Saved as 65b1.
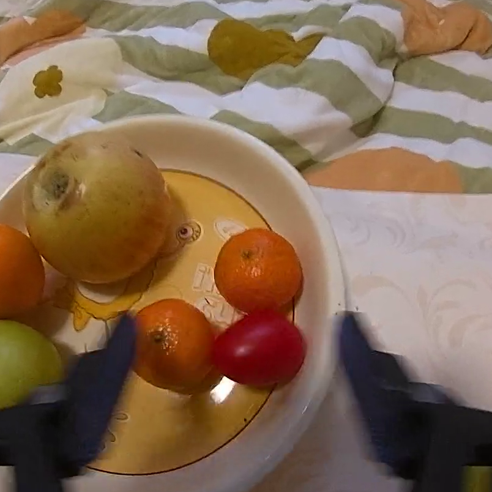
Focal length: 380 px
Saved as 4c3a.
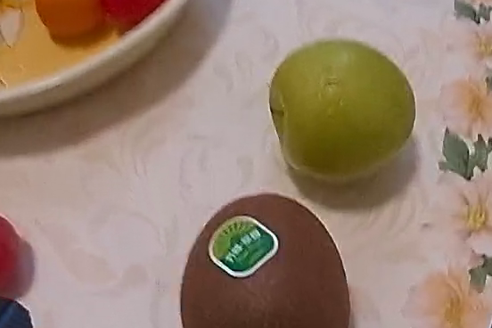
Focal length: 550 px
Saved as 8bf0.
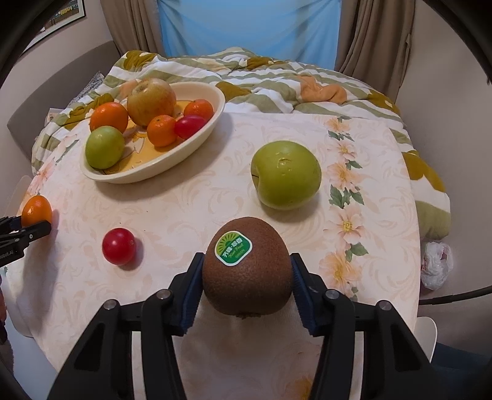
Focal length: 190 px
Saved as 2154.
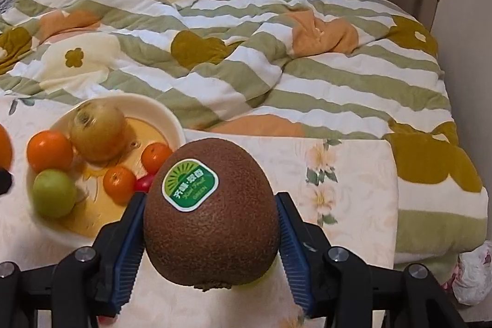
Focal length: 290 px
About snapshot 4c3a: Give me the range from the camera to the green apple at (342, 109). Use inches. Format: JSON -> {"result_in": 7.4}
